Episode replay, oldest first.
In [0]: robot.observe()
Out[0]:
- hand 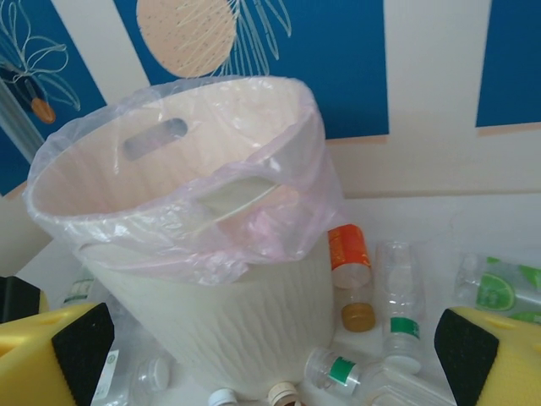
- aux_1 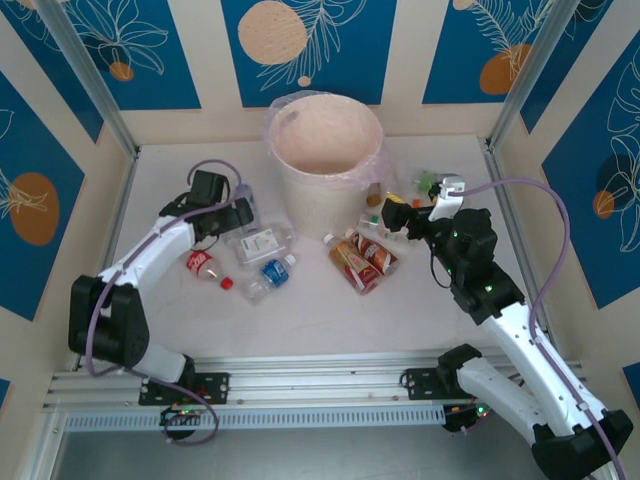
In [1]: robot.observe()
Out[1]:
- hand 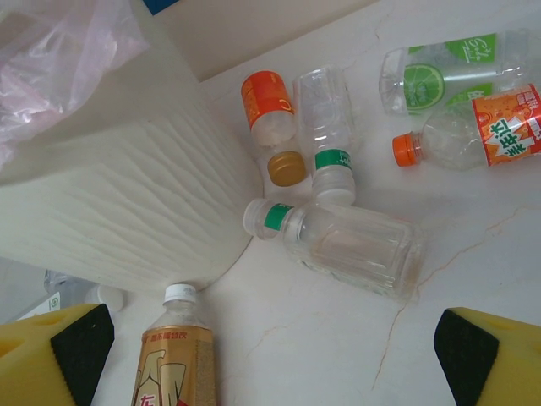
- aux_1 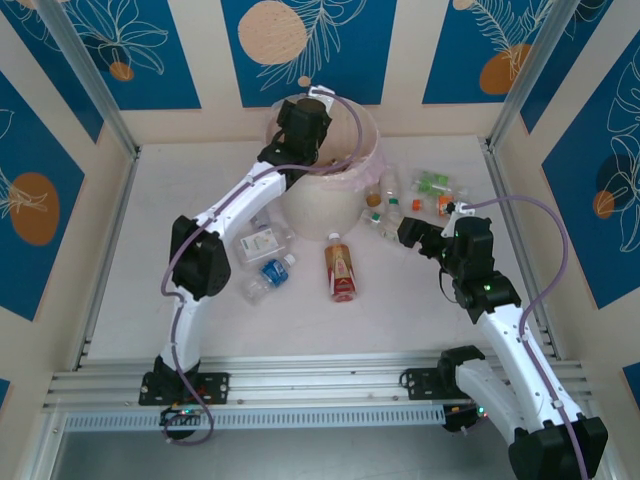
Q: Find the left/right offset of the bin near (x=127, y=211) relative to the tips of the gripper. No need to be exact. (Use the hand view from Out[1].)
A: Looks like 11 cm left.
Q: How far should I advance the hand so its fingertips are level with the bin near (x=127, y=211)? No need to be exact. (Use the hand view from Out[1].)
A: Estimated 14 cm.
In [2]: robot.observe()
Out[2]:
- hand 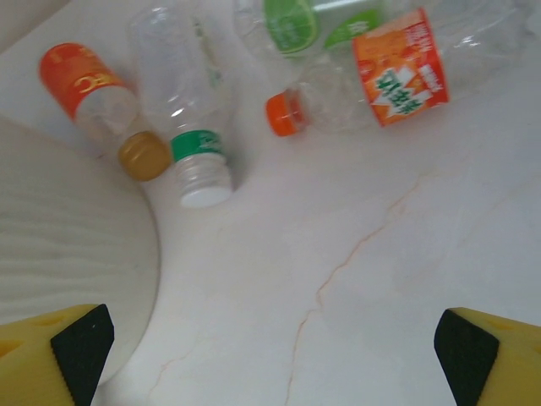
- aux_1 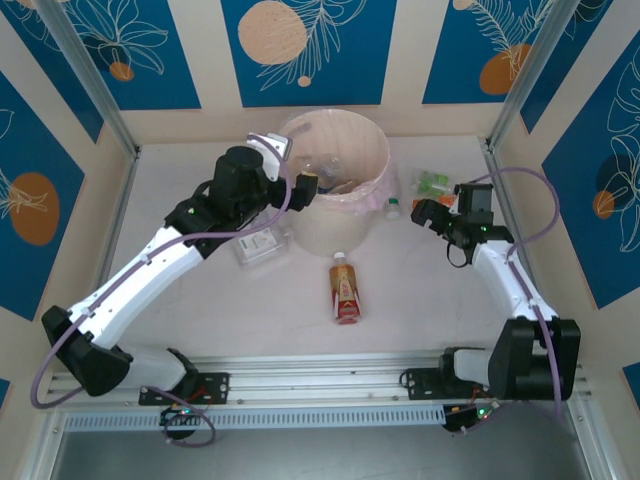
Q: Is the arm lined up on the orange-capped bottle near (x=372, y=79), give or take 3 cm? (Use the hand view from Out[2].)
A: No.
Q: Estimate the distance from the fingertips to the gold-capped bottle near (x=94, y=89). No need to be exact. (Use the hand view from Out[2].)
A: 27 cm.
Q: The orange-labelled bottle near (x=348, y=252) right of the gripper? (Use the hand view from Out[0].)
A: Yes.
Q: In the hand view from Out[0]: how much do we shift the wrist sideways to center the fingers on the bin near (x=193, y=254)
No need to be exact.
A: Approximately 5 cm left.
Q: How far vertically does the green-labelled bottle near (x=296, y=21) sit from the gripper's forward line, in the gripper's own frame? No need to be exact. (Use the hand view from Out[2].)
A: You need 8 cm up.
